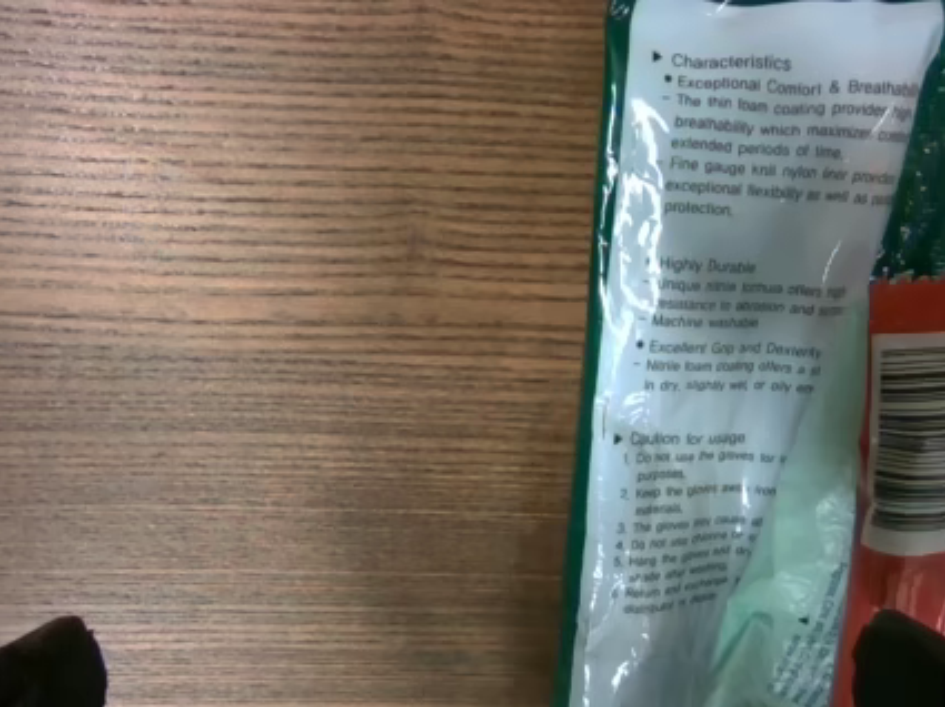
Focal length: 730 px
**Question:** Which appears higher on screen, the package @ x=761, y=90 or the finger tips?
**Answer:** the package @ x=761, y=90

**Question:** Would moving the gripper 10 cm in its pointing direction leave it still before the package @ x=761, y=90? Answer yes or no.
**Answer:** no

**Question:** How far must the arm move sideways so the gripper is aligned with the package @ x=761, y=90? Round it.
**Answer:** right: 5 cm

